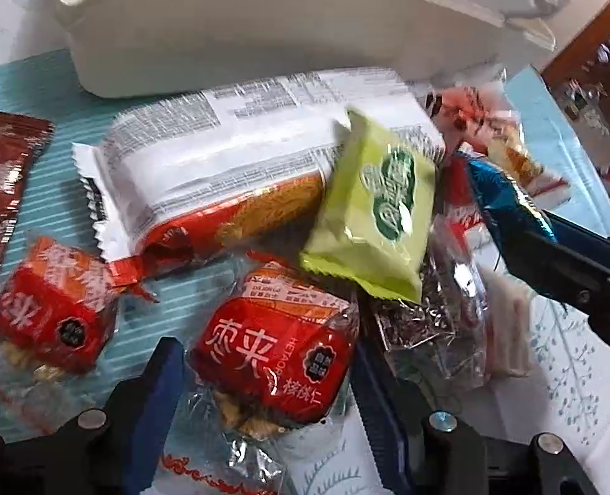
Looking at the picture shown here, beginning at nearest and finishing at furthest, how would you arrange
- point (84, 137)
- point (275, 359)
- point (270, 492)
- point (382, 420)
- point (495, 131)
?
point (382, 420) → point (275, 359) → point (270, 492) → point (84, 137) → point (495, 131)

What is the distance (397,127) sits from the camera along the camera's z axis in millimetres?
170

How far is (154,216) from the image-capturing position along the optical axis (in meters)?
0.118

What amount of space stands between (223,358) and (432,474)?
0.071 m

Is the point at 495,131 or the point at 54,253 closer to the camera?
the point at 54,253

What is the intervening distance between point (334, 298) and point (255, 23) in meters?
0.120

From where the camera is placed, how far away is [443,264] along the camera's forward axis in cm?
15.7

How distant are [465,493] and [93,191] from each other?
0.145m

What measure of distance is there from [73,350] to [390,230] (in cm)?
11.6

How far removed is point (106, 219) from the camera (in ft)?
0.417

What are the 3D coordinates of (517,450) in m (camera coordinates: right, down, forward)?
(0.049, 0.045, 0.068)

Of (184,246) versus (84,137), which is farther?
(84,137)

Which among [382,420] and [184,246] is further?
[184,246]

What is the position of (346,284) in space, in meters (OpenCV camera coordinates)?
(0.014, 0.013, 0.133)

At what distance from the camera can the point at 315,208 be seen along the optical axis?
0.499ft

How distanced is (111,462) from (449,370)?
0.463 feet

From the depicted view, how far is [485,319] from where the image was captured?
0.163 metres

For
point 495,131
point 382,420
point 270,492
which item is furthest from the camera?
point 495,131

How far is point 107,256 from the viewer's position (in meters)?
0.123

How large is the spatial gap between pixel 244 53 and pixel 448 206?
0.131 meters

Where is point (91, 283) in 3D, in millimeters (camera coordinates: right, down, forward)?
(-70, 12, 113)

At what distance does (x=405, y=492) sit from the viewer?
63 millimetres

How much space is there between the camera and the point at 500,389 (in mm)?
187
